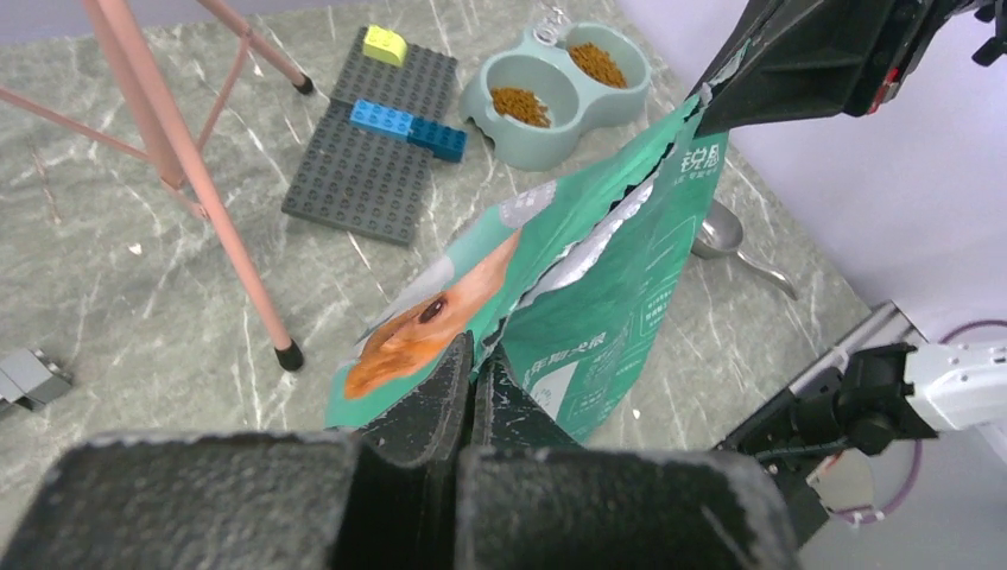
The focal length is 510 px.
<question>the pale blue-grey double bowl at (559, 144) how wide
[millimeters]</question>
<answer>156 millimeters</answer>
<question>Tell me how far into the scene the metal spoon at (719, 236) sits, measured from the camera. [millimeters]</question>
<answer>667 millimeters</answer>
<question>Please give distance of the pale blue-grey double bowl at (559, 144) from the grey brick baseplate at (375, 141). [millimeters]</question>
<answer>219 millimeters</answer>
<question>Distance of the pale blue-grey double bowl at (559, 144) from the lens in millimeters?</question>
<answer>625 millimeters</answer>
